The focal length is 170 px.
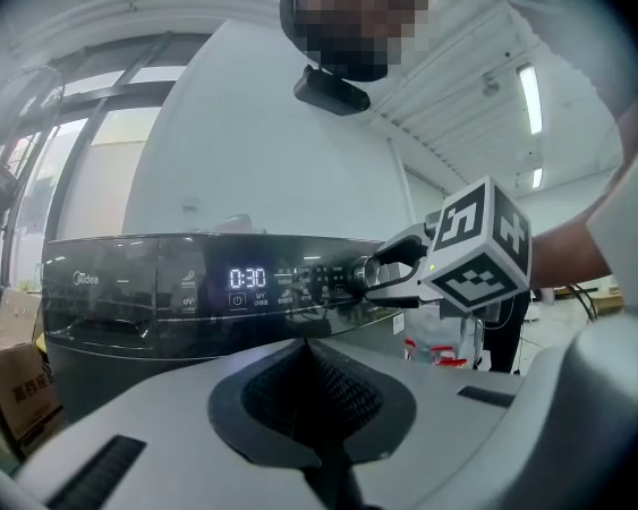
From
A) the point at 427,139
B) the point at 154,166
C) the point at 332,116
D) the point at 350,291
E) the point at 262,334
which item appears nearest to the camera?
the point at 262,334

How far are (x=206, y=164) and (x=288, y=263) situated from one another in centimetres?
112.6

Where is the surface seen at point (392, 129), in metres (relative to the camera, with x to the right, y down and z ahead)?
(1.011, -1.661, 1.919)

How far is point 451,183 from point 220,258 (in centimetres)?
444.1

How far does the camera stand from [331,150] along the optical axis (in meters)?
1.418

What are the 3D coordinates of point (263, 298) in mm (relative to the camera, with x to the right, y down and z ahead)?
(-62, 49, 181)

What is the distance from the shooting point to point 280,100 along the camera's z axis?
1242mm

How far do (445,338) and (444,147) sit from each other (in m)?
3.134

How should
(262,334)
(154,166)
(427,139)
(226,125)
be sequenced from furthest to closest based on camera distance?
(427,139), (226,125), (154,166), (262,334)

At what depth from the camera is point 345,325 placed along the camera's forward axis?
0.236 metres

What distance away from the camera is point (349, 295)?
253 mm

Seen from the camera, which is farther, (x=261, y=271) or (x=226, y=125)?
(x=226, y=125)

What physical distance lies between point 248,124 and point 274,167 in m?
0.442

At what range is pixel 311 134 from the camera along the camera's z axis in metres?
1.334

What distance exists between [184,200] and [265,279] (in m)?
1.022

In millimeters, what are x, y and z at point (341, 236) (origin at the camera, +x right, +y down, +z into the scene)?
(176, -145, 1322)

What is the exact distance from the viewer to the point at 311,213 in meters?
1.212

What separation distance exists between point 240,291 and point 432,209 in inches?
130.31

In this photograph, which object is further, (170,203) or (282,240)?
(170,203)

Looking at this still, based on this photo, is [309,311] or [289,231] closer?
[309,311]

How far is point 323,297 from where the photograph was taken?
0.222 meters

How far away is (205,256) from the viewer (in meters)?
0.149

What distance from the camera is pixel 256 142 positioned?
1.074 meters
